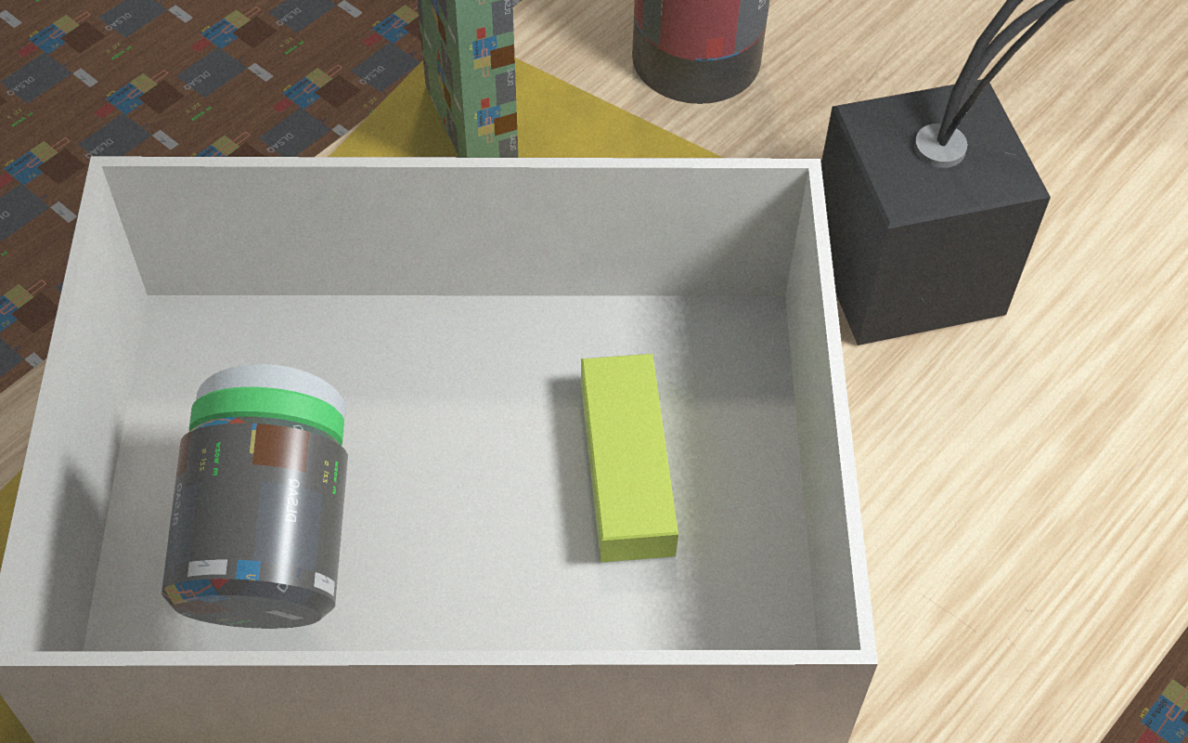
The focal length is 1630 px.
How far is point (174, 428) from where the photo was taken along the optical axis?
934mm

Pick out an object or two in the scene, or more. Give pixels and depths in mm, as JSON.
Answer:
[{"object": "block", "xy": [627, 459], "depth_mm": 895}]

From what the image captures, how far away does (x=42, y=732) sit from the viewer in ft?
2.593

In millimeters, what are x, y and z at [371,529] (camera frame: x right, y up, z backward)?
(-122, -87, -899)

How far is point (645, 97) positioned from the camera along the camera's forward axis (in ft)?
3.576

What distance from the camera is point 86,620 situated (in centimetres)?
86.4

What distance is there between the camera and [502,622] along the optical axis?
0.869m

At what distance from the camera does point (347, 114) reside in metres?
2.282

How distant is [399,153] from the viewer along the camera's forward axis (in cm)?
105.8

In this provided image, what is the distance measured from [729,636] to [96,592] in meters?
0.339

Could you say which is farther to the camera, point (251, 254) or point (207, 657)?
point (251, 254)

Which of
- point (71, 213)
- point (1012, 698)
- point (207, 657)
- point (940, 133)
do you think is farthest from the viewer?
point (71, 213)

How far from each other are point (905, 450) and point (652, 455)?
15.2 cm

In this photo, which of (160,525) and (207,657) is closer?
(207,657)

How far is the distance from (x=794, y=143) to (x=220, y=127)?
1.374 m

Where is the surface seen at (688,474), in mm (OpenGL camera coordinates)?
(53, -58, -922)

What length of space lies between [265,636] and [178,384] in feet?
0.568

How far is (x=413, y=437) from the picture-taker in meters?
0.933
